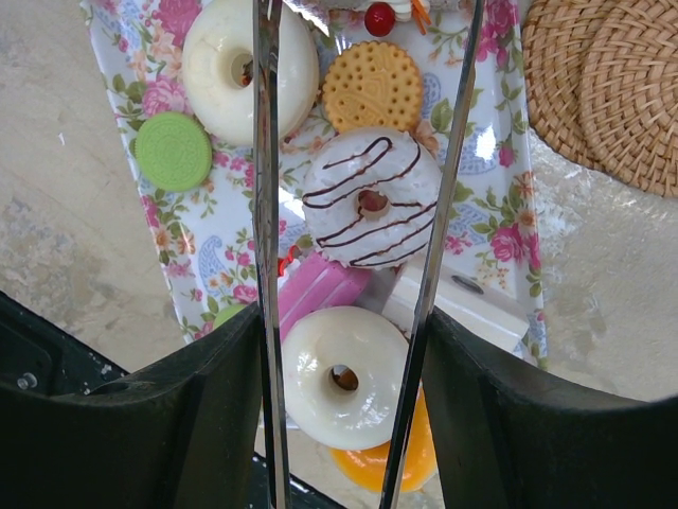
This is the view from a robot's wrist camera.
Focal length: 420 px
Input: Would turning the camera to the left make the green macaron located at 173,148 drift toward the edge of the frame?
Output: no
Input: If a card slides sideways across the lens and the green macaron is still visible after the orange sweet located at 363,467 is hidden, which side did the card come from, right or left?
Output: right
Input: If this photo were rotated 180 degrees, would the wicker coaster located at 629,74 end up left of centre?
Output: yes
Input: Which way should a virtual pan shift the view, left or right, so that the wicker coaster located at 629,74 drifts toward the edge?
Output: left
